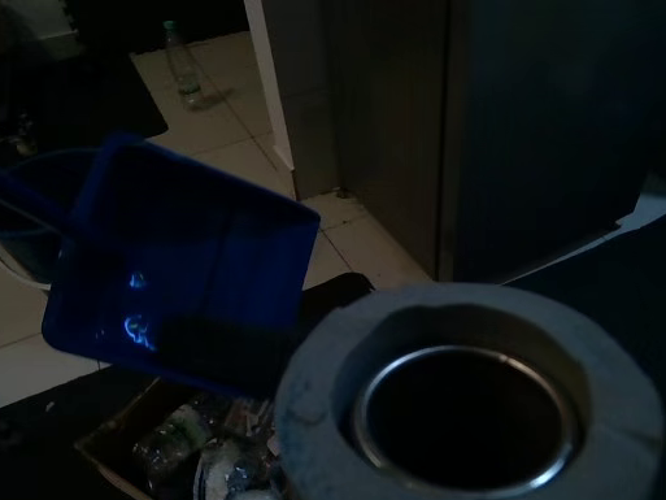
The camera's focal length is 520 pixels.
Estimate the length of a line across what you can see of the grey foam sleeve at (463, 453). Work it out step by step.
True size ≈ 5.4 cm
Edge pixels: (282, 453), (658, 453)
Size in the image = 658 − 282 = 376 px
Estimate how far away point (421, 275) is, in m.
1.079
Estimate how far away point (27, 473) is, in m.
0.824
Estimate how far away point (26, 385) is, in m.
0.955
